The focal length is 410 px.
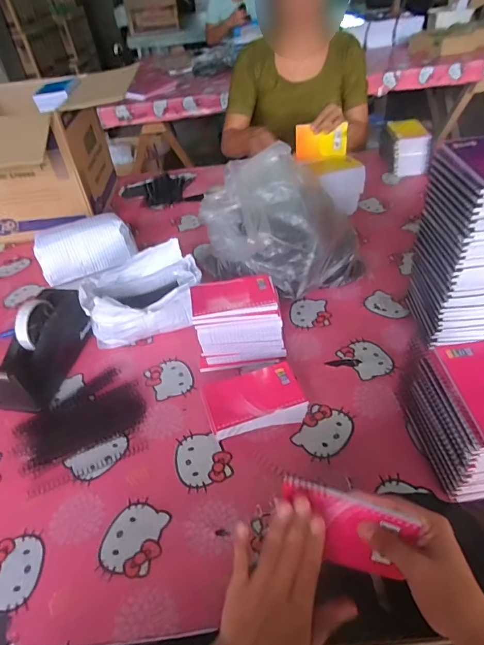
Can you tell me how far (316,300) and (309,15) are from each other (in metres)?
0.973

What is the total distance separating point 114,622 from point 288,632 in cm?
19.1

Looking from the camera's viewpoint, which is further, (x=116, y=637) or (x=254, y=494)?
(x=254, y=494)

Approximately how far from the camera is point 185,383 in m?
0.678

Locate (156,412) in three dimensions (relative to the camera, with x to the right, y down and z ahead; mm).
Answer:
(-132, 139, 636)

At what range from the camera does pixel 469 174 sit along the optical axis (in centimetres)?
51.3

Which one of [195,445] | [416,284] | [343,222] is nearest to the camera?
[195,445]

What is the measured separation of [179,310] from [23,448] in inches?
12.56

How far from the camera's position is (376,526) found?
1.322 feet

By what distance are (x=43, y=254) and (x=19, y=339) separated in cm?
27.0

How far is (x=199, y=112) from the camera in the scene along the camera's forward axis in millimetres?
2111

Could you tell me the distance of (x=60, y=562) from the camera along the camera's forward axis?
49.0 cm

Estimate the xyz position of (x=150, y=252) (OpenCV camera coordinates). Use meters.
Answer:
(-0.168, -0.130, 0.762)

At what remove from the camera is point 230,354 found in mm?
680

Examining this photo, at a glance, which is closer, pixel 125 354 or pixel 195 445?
pixel 195 445

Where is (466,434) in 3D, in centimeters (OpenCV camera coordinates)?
(23.7, 11.8, 43.6)

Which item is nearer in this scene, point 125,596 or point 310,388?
point 125,596

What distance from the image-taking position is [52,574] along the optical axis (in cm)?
48.2

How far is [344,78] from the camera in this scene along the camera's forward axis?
125.0 cm

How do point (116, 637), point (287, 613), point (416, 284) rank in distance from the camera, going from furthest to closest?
1. point (416, 284)
2. point (116, 637)
3. point (287, 613)

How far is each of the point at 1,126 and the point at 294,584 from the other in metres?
1.111

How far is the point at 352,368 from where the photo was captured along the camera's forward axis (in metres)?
0.667

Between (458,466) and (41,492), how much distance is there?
526 mm
